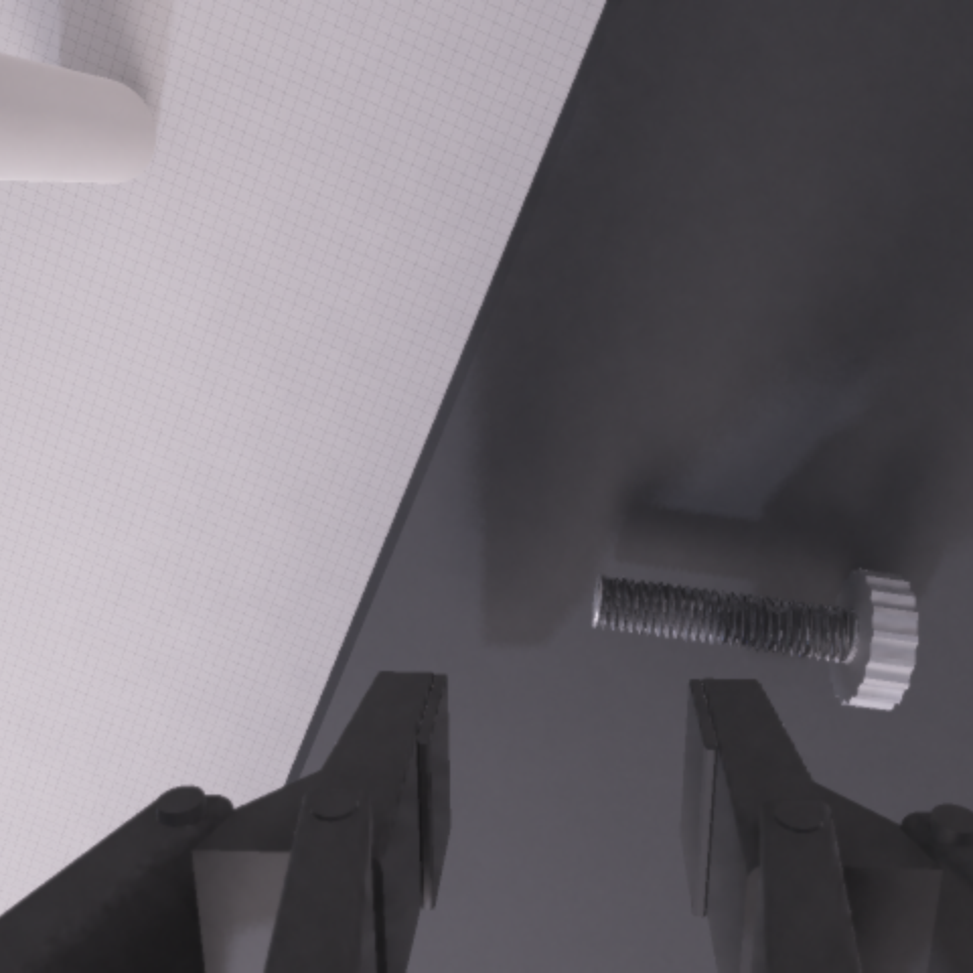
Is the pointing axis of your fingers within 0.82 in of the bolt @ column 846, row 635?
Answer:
No
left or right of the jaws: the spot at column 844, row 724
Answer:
Right
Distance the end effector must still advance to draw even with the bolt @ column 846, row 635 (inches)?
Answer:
0.4 in
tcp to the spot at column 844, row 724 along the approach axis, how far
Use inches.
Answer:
0.9 in
